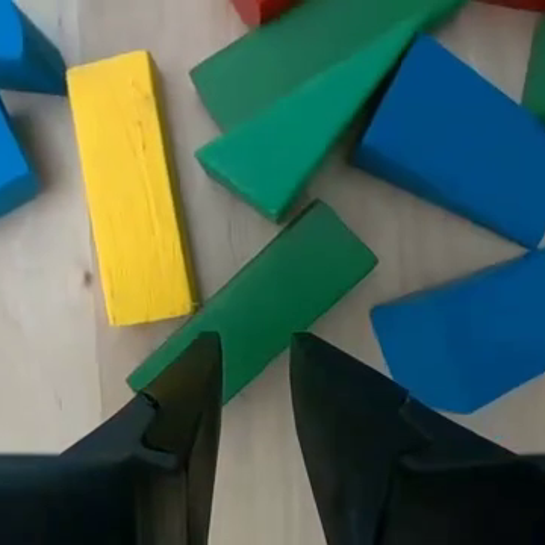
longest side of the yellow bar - 7 cm
